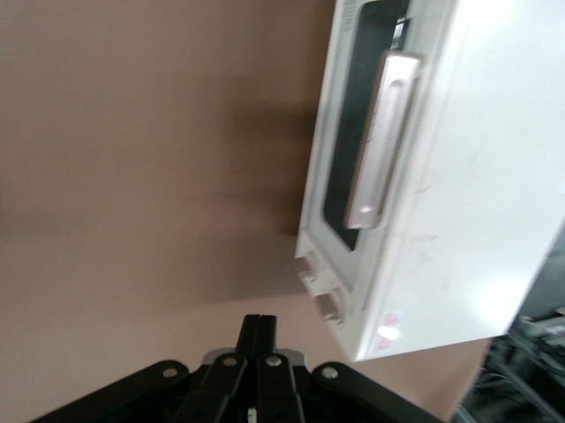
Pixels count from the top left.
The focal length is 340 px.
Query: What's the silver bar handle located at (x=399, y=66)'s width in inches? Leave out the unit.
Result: 1.1
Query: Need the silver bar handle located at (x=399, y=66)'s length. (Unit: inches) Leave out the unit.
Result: 5.2
